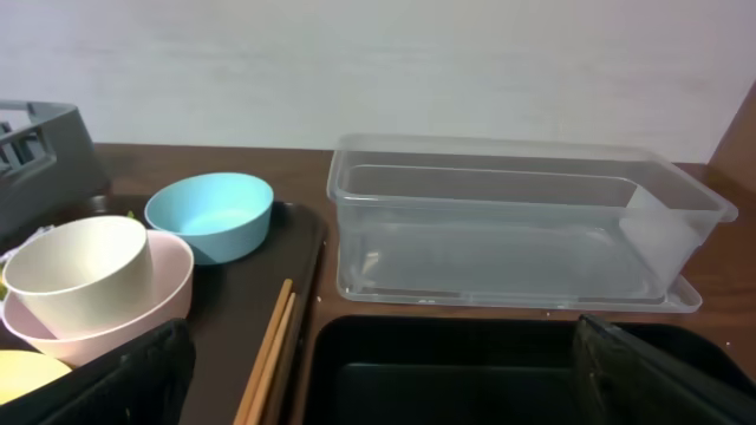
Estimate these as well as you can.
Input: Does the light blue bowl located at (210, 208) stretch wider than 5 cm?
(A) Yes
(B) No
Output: (A)
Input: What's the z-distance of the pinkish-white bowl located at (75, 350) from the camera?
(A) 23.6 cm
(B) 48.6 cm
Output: (A)
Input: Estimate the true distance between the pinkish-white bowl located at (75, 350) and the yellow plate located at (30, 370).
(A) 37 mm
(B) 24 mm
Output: (A)
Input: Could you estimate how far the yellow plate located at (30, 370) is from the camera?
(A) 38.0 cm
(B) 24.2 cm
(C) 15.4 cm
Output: (B)
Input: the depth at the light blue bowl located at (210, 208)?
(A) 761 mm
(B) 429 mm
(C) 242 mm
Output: (B)
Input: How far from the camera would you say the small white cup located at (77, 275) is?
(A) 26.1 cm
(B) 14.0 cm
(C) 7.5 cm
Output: (A)
